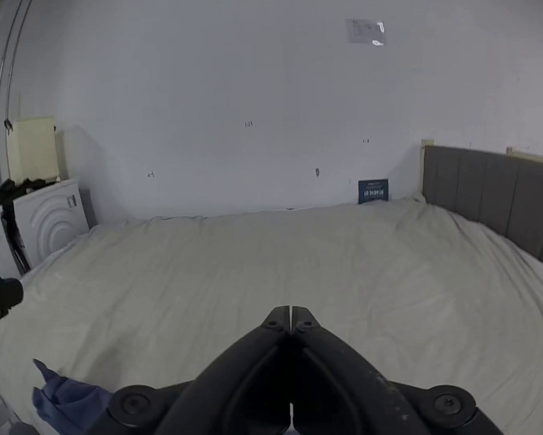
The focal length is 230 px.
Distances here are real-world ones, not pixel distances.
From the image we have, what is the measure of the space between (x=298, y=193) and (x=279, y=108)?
464mm

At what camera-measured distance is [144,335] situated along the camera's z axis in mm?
405

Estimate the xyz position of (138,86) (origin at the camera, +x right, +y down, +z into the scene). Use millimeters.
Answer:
(-829, -770, 1073)

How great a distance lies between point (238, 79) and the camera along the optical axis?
1.03m

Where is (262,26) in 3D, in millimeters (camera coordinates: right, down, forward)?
(-78, -1007, 920)

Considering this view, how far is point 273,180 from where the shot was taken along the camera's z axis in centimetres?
118.8

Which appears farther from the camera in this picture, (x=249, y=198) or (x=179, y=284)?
(x=249, y=198)

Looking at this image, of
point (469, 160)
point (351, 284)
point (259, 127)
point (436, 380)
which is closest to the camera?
point (436, 380)

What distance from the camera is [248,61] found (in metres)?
1.00

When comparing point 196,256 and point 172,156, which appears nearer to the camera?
point 196,256

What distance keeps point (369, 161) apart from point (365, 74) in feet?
1.57

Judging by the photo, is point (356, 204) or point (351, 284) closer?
point (351, 284)

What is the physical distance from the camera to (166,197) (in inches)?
50.29

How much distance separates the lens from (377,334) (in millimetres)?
352

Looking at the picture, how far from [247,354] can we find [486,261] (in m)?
0.68

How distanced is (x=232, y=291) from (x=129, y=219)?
1200 millimetres

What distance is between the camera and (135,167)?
4.067 ft

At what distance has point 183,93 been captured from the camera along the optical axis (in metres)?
1.08

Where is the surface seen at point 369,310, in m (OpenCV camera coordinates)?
(0.199, 0.195, 0.414)

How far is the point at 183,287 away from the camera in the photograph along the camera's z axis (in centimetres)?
57.2

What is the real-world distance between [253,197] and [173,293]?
30.15 inches

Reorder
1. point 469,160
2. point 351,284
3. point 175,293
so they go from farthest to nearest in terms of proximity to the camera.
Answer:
1. point 469,160
2. point 175,293
3. point 351,284

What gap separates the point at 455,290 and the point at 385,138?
3.010 ft
